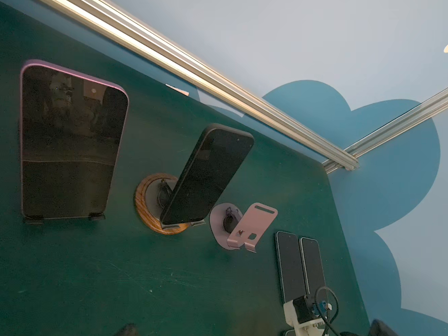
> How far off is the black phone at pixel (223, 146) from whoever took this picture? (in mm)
245 mm
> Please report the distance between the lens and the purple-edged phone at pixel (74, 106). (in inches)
7.3 in
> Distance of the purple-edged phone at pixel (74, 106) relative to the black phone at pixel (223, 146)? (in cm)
12.9 cm
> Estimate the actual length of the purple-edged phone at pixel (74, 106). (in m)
0.143 m
